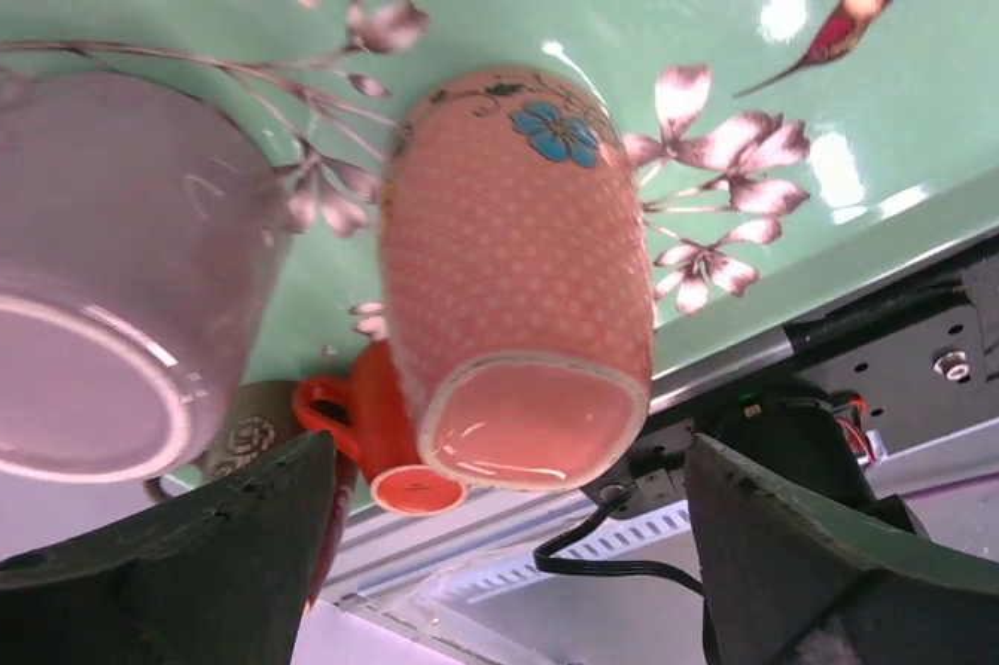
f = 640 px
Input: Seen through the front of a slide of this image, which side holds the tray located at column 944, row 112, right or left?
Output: right
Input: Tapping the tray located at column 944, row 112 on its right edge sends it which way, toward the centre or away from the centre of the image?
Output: toward the centre
